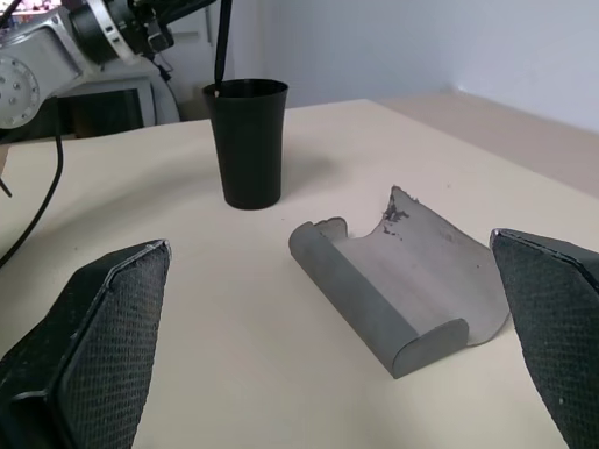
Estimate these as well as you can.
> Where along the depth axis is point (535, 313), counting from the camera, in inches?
3.4 inches.
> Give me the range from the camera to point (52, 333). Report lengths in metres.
0.062 metres.
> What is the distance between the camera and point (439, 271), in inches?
14.2 inches.
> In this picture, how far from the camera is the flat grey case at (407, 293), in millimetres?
337 millimetres.
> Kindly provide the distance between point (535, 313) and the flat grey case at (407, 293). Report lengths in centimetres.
25.6 centimetres.
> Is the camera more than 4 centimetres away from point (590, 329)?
Yes.
